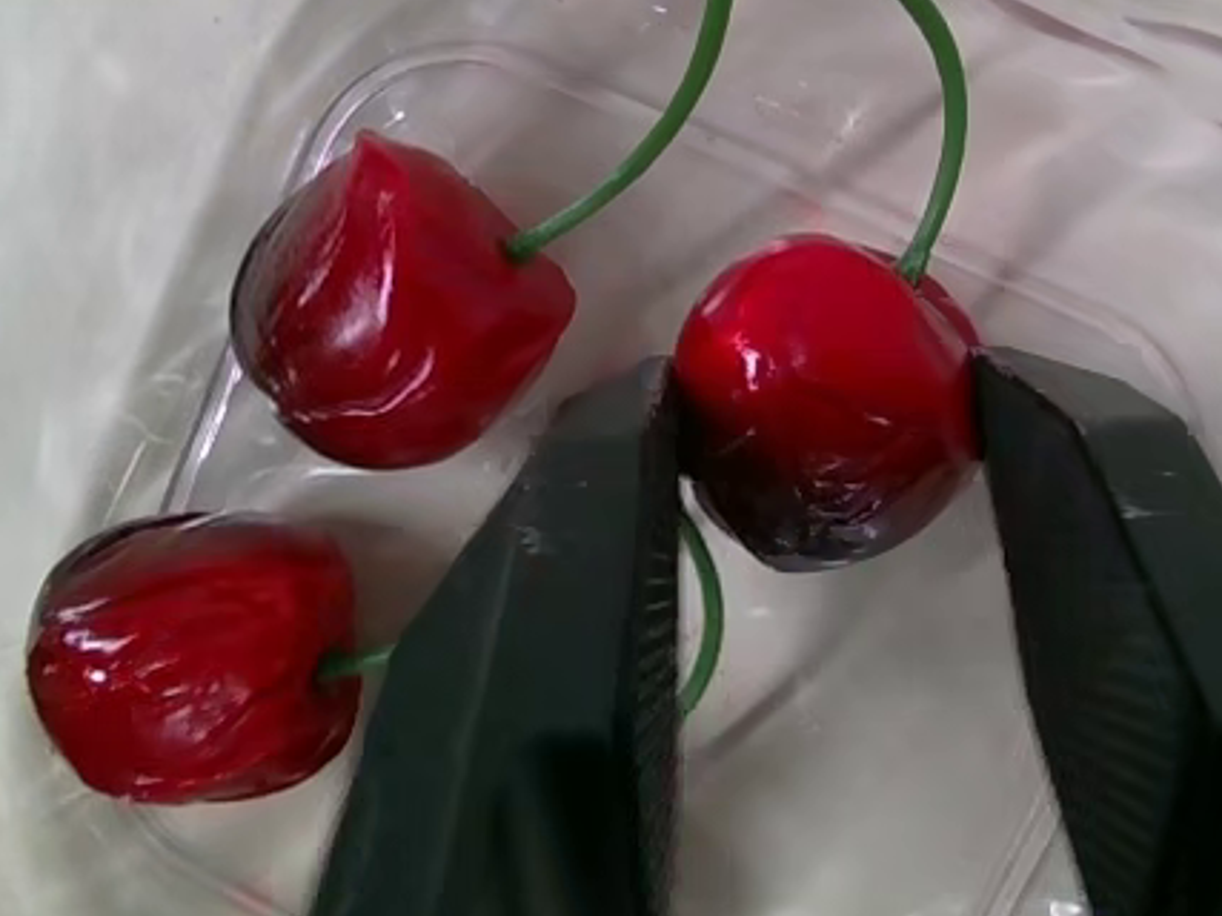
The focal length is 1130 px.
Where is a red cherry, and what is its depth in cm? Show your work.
Position in the image: (390, 327)
Edges: (284, 422), (494, 203)
Size in pixels = √((494 - 284)² + (422 - 203)²) = 303 px
True size ≈ 2.9 cm
Depth = focal length · true size / size in pixels = 1130 · 2.9 / 303 = 10.8 cm
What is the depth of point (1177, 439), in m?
0.075
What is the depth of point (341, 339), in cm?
10.2
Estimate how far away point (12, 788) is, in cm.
13.7
